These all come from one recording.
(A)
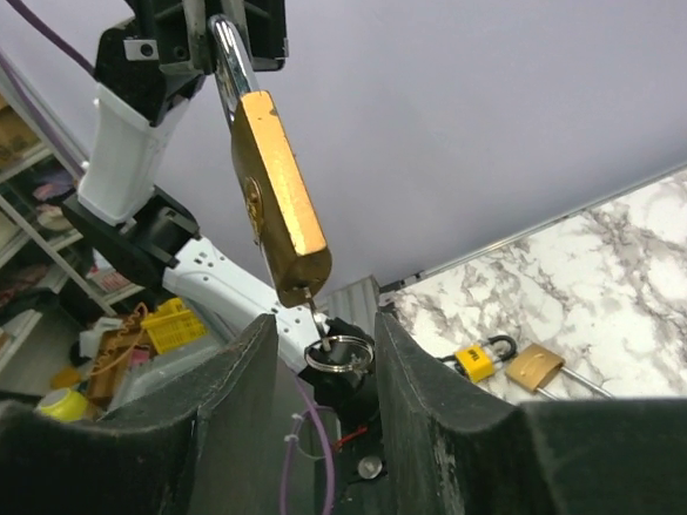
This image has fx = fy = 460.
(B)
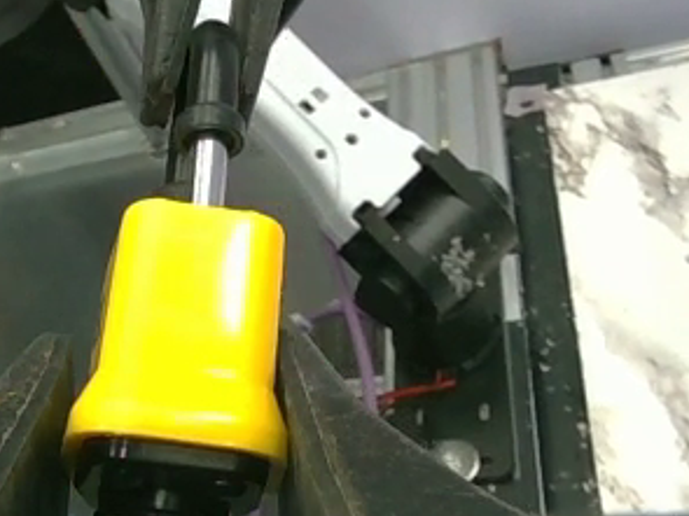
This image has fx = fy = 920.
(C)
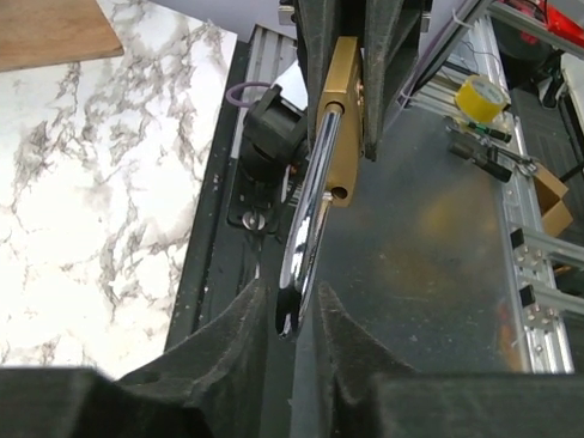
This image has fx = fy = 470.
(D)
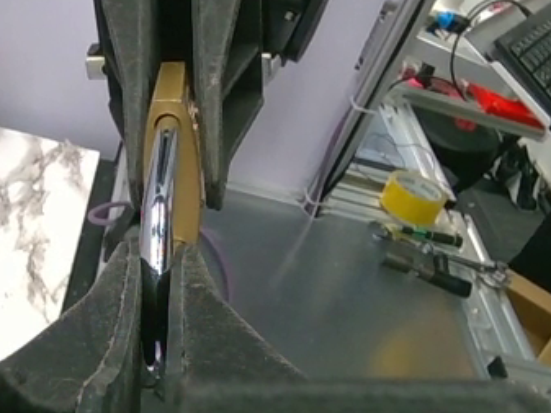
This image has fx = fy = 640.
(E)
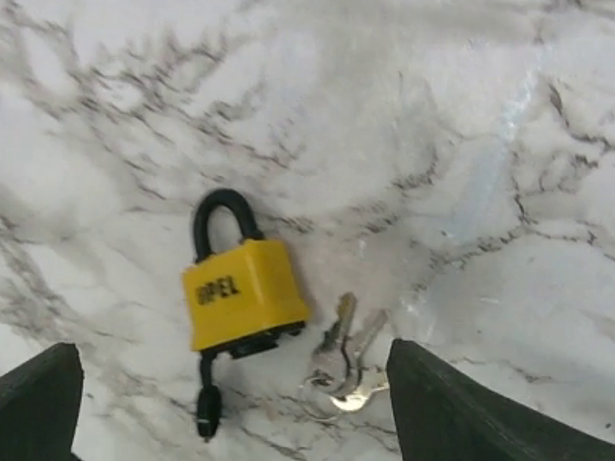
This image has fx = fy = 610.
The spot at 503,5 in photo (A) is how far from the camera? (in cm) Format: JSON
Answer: {"value_cm": 62.4}
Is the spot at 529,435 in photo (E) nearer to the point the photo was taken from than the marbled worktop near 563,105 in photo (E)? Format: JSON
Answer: {"value": true}
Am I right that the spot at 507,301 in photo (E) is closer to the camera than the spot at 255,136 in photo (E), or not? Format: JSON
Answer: {"value": true}
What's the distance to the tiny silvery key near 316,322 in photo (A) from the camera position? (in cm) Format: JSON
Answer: {"value_cm": 54.2}
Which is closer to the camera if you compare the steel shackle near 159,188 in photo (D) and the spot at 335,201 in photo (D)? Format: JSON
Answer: {"value": "steel shackle near 159,188 in photo (D)"}
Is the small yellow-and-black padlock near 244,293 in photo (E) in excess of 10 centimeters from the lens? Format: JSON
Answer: {"value": true}
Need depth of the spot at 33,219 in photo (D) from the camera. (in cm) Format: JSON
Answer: {"value_cm": 75.3}
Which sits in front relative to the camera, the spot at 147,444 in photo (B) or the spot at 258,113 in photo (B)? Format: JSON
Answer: {"value": "spot at 147,444 in photo (B)"}
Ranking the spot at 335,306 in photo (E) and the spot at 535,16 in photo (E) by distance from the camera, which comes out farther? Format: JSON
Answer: {"value": "spot at 335,306 in photo (E)"}
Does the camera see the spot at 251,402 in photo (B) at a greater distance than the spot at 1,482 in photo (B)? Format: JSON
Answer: {"value": true}
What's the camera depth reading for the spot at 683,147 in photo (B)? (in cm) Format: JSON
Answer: {"value_cm": 65.3}
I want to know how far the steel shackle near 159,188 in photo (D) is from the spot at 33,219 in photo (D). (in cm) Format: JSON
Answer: {"value_cm": 65.9}
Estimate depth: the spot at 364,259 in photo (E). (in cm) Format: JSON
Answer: {"value_cm": 23.2}
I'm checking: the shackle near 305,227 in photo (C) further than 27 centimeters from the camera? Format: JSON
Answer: {"value": false}
